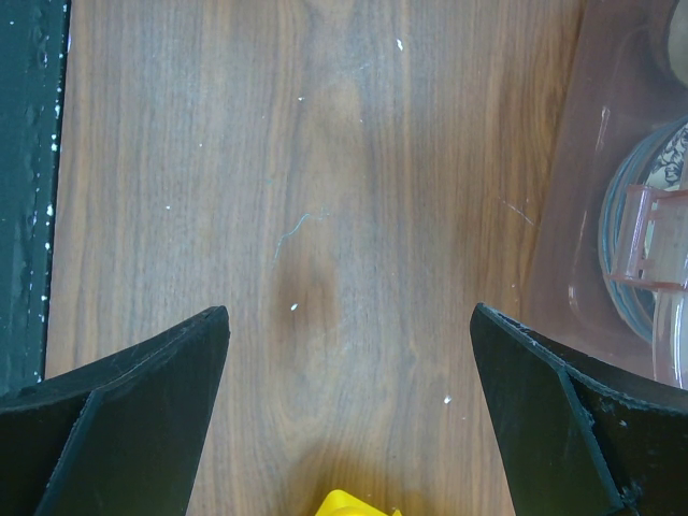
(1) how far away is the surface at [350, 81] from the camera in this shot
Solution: Around 12.3 in.
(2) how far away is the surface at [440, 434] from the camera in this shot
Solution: Around 12.9 in.
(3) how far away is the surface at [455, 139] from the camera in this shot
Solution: Around 12.9 in.
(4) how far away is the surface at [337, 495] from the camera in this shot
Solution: Around 12.0 in.
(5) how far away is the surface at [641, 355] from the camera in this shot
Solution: Around 14.2 in.
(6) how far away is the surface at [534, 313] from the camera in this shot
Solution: Around 13.5 in.
